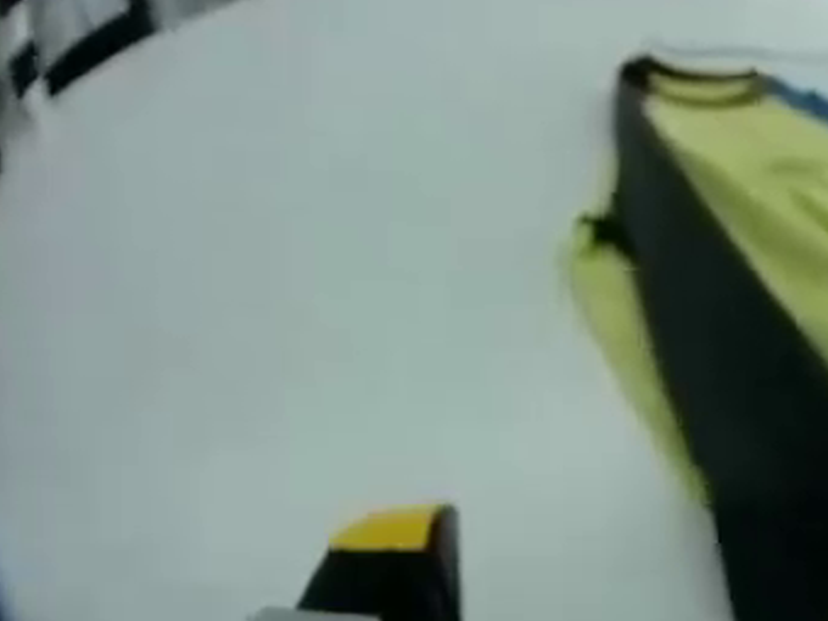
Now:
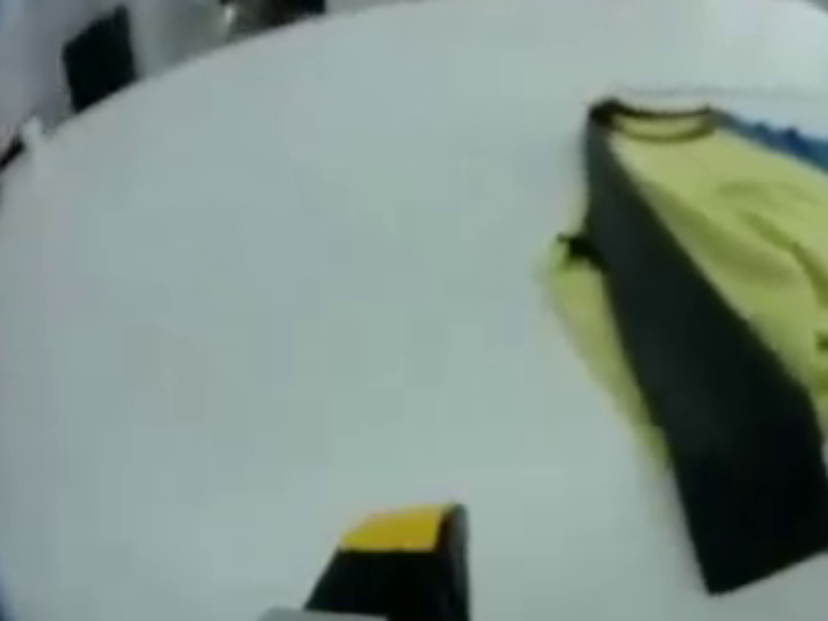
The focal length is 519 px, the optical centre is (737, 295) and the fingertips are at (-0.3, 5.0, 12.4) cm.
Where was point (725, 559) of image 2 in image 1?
out of view
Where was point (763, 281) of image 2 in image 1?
[818, 278]
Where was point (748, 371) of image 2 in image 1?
[800, 391]
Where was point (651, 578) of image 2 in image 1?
out of view
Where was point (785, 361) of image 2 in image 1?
out of view
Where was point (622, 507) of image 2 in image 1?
[651, 549]
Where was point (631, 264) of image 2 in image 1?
[666, 254]
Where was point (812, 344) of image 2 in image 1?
out of view
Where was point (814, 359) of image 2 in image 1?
out of view
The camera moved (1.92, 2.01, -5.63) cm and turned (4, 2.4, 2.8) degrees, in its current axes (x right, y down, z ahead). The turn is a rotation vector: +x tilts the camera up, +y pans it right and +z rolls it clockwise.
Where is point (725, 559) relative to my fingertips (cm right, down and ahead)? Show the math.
Same point in image 1: out of view, so can't triangulate
Depth by eye ~ 23.5 cm
Right of the camera ~ -0.6 cm
Down from the camera ~ 13.2 cm
Offset = (right, down, depth) - fingertips = (-0.6, 13.2, 23.5) - (-0.3, 5.0, 12.4) = (-0.3, 8.2, 11.1) cm
Would closing now pinch that exact spot? no
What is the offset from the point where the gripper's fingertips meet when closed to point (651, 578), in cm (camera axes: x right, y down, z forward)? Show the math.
Same point in image 1: out of view, so can't triangulate
Depth by eye ~ 22.5 cm
Right of the camera ~ -4.2 cm
Down from the camera ~ 13.9 cm
Offset = (right, down, depth) - fingertips = (-4.2, 13.9, 22.5) - (-0.3, 5.0, 12.4) = (-3.9, 8.9, 10.1) cm
Would closing now pinch that exact spot? no
